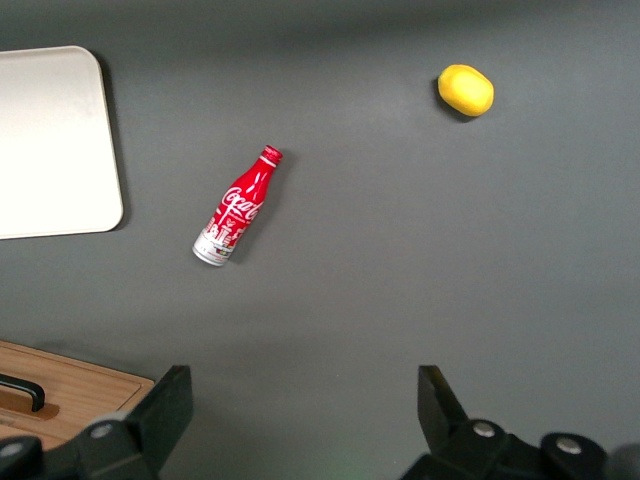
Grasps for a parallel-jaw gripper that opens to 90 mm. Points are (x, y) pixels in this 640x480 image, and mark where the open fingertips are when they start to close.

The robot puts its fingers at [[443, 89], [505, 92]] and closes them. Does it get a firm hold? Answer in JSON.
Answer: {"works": false, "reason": "finger_hits_object"}

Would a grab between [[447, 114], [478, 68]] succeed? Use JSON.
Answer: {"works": true}

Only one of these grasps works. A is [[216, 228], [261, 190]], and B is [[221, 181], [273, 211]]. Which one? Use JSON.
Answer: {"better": "B", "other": "too_narrow"}

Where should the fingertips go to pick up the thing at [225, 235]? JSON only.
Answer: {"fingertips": [[221, 191], [263, 218]]}

